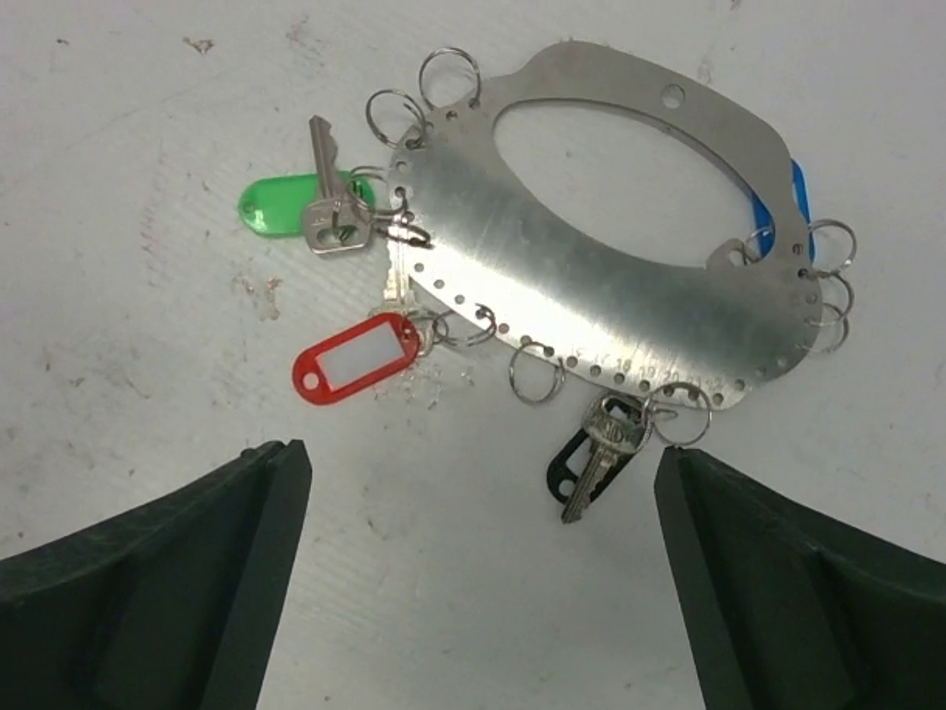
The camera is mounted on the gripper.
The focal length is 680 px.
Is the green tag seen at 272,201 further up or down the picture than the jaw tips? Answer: The green tag seen at 272,201 is further up in the picture.
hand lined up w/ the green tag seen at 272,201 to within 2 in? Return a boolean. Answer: false
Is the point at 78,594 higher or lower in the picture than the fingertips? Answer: The point at 78,594 is lower in the picture.
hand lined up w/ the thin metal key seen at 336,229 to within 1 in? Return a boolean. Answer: false
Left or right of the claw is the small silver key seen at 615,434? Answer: The lateral correction needed for the small silver key seen at 615,434 is to the right.
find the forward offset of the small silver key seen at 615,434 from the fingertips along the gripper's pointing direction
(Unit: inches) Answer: The remaining forward travel before the fingers are even with the small silver key seen at 615,434 is 2.6 in.
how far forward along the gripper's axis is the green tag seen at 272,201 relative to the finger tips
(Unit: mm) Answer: In the pointing direction, the distance still to close between the jaws and the green tag seen at 272,201 is 126 mm.
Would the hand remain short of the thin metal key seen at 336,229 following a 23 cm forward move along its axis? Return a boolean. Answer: false
